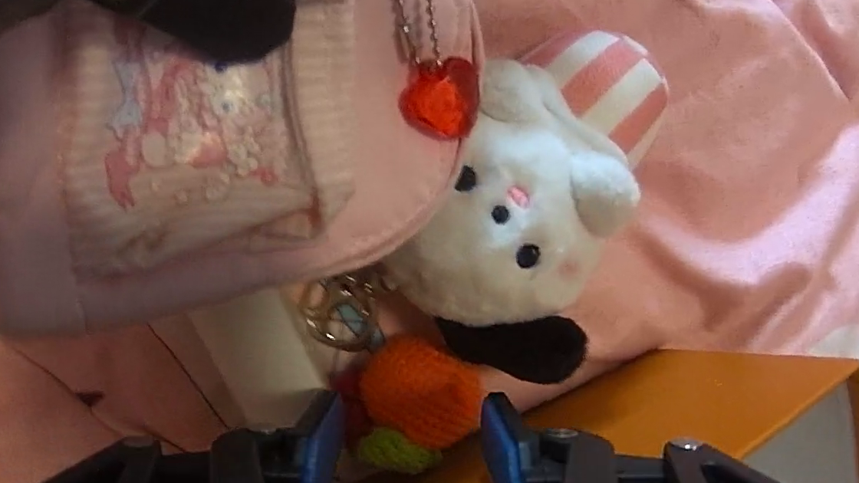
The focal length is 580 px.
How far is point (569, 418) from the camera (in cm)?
20.1
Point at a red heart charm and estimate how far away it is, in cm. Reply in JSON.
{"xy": [439, 100], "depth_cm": 12.4}
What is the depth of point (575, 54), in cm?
16.4
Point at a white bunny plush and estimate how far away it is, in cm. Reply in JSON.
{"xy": [545, 187], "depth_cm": 15.0}
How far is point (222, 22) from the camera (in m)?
0.079
